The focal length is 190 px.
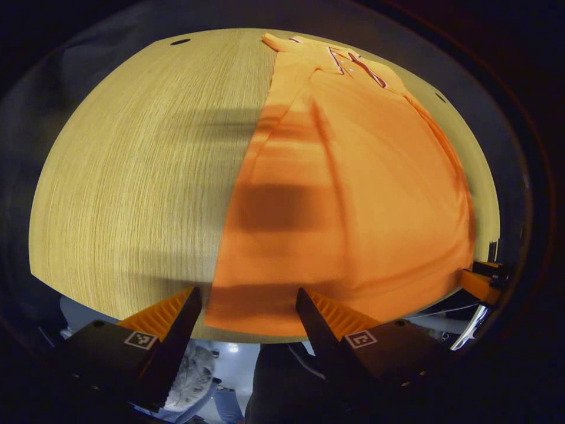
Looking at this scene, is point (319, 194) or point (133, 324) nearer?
point (133, 324)

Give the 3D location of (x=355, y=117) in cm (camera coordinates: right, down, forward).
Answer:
(9.3, -12.6, 18.8)

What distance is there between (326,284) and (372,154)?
0.151 metres

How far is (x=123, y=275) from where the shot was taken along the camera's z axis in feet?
0.375

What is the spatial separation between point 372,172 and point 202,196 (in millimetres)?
161

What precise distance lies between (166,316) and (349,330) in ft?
0.353

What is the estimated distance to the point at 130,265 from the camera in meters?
0.118

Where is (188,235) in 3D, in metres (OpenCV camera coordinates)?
(-0.073, 0.022, 0.134)

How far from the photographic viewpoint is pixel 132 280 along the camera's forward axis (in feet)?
0.379

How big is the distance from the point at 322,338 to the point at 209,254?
0.107 m

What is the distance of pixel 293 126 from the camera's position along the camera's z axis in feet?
0.557

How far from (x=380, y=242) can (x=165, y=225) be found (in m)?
0.190

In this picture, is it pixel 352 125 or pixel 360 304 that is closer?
pixel 360 304

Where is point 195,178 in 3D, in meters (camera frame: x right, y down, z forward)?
(-0.072, -0.033, 0.144)

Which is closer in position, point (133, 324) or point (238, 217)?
point (133, 324)

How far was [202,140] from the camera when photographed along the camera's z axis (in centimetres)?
15.4

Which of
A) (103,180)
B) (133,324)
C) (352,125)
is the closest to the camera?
(133,324)

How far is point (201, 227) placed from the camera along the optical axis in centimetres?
13.7

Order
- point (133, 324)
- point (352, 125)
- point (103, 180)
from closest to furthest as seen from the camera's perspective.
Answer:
point (133, 324), point (103, 180), point (352, 125)

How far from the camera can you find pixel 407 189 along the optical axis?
0.176 meters

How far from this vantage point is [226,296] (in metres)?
0.129

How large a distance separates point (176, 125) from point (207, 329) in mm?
226

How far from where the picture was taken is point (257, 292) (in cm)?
13.4
